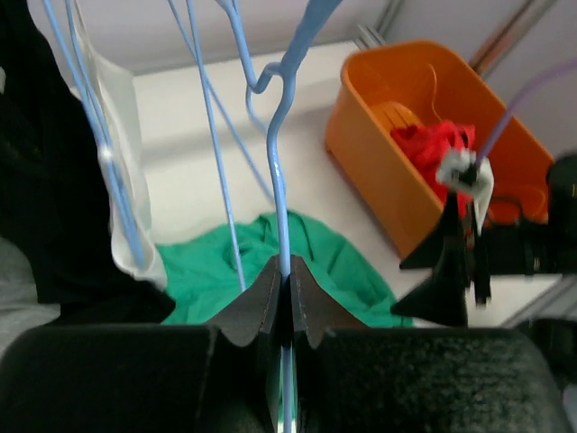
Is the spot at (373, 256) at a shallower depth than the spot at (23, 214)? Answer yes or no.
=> no
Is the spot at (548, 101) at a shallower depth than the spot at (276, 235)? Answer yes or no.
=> no
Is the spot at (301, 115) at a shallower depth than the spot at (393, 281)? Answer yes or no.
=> no
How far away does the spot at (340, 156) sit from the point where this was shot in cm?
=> 64.6 cm
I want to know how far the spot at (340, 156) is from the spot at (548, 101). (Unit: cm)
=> 40.5 cm
